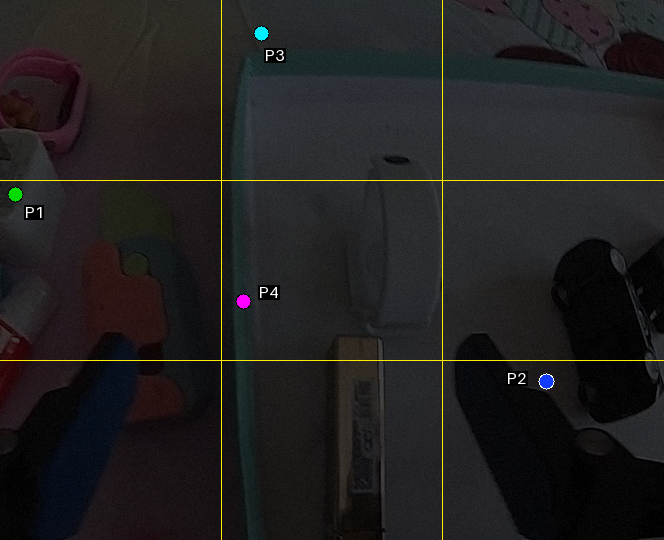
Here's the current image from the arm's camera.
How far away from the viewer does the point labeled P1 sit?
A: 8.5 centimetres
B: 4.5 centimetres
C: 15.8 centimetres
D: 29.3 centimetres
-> C
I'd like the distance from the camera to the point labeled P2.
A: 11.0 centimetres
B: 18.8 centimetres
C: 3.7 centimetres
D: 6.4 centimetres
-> B
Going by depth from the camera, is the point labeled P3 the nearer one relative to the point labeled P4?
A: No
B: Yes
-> A
